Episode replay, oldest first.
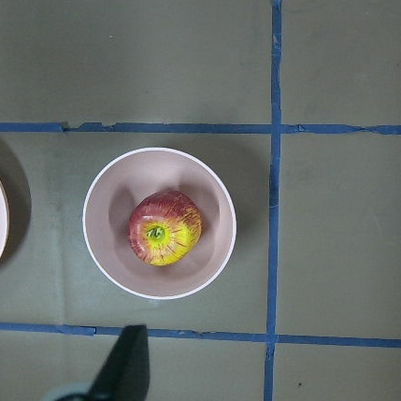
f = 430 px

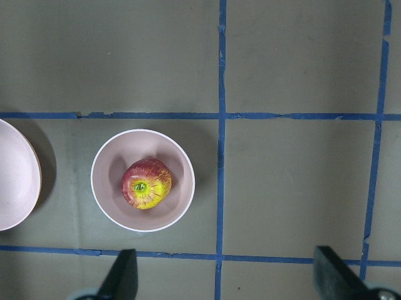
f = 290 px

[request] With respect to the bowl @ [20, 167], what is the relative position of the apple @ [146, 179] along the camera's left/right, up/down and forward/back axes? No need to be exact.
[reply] right by 231mm, then down by 12mm, then back by 85mm
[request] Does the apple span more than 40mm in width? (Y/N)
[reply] Y
